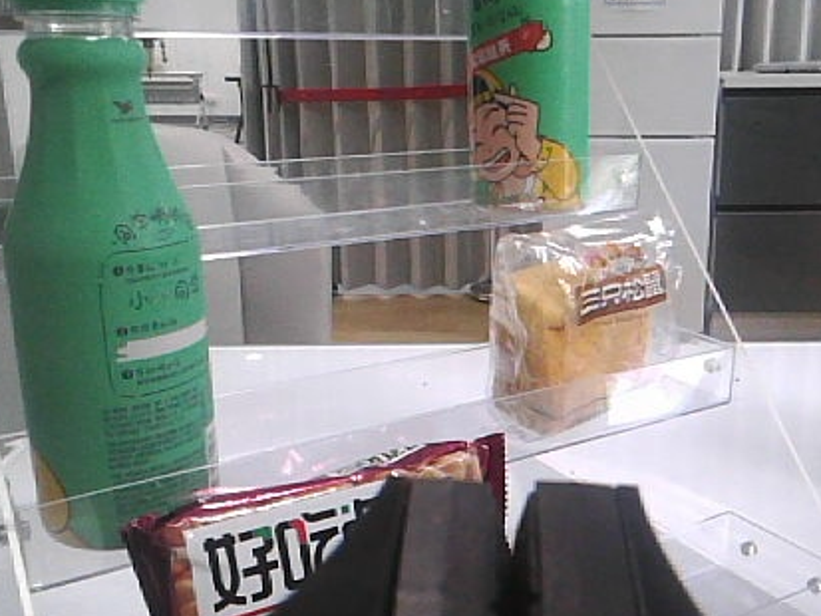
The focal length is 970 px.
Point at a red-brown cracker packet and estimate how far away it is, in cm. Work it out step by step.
Pixel: (225, 557)
Edge pixels: (148, 605), (445, 441)
Size in pixels = sqrt((445 - 148)^2 + (605 - 441)^2) = 339 px
True size: about 12.2 cm
Distance from the camera = focal length * true size / size in pixels = 970 * 12.2 / 339 = 34.9 cm
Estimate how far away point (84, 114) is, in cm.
32.6
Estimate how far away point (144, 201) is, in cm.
33.5
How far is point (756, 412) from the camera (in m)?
0.78
